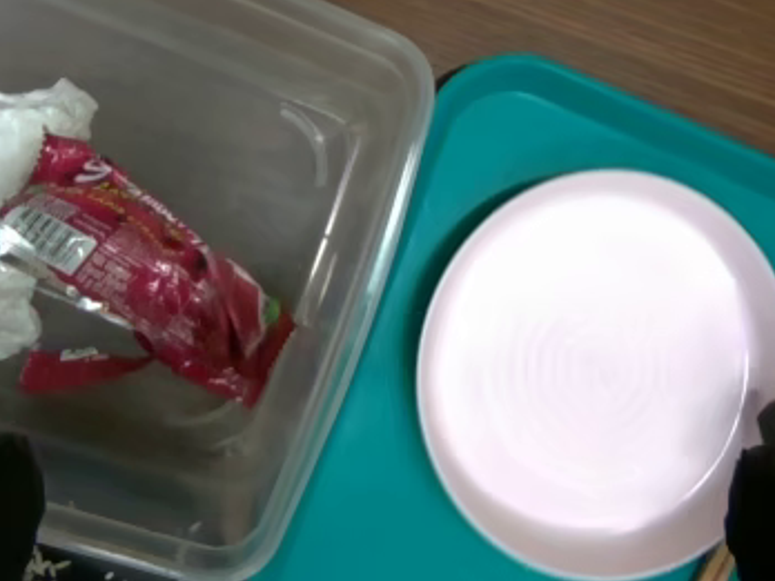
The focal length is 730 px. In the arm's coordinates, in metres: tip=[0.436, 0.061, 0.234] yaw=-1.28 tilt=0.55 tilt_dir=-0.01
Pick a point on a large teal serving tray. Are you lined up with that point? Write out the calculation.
Large teal serving tray: at (381, 553)
Spot straight below the gripper: (291, 326)
Error right in the picture ≈ 0.043 m
Error up in the picture ≈ -0.103 m
Picture right, in the arm's axes = (cos(yaw), sin(yaw)) = (cos(-1.28), sin(-1.28)) = (0.287, -0.958)
Picture up, in the arm's axes = (-sin(yaw), cos(yaw)) = (0.958, 0.287)
Move = error right * picture right + error up * picture up = 0.043 * (0.287, -0.958) + (-0.103) * (0.958, 0.287) = (-0.086, -0.071) m
Goal = tip + move = (0.436, 0.061) + (-0.086, -0.071) = (0.350, -0.010) m
Length of the move = sqrt((-0.086)^2 + (-0.071)^2) = 0.112 m
Lined up (within 0.02 m)? 0.112 >= 0.02, so no
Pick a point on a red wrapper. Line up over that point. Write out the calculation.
Red wrapper: at (81, 228)
Spot straight below the gripper: (291, 326)
Error right in the picture ≈ -0.077 m
Error up in the picture ≈ 0.040 m
Picture right, in the arm's axes = (cos(yaw), sin(yaw)) = (cos(-1.28), sin(-1.28)) = (0.287, -0.958)
Picture up, in the arm's axes = (-sin(yaw), cos(yaw)) = (0.958, 0.287)
Move = error right * picture right + error up * picture up = -0.077 * (0.287, -0.958) + 0.040 * (0.958, 0.287) = (0.016, 0.085) m
Goal = tip + move = (0.436, 0.061) + (0.016, 0.085) = (0.452, 0.146) m
Length of the move = sqrt(0.016^2 + 0.085^2) = 0.086 m
Already lined up (within 0.02 m)? 0.086 >= 0.02, so no
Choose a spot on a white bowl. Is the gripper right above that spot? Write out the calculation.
White bowl: at (611, 337)
Spot straight below the gripper: (291, 326)
Error right in the picture ≈ 0.153 m
Error up in the picture ≈ -0.005 m
Picture right, in the arm's axes = (cos(yaw), sin(yaw)) = (cos(-1.28), sin(-1.28)) = (0.287, -0.958)
Picture up, in the arm's axes = (-sin(yaw), cos(yaw)) = (0.958, 0.287)
Move = error right * picture right + error up * picture up = 0.153 * (0.287, -0.958) + (-0.005) * (0.958, 0.287) = (0.039, -0.148) m
Goal = tip + move = (0.436, 0.061) + (0.039, -0.148) = (0.475, -0.087) m
Length of the move = sqrt(0.039^2 + (-0.148)^2) = 0.153 m
Lined up (within 0.02 m)? 0.153 >= 0.02, so no
